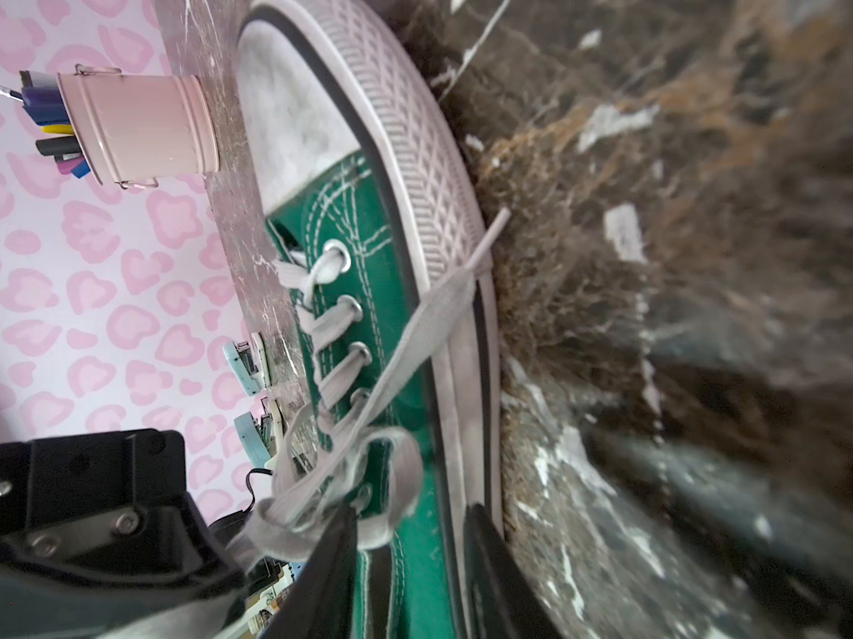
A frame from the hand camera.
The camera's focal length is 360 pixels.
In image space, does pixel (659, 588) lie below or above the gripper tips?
below
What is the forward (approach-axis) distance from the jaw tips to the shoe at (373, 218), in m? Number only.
0.033
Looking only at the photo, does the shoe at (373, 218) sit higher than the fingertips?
yes
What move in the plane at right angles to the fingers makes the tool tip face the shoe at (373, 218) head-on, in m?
left 0.008; up 0.068
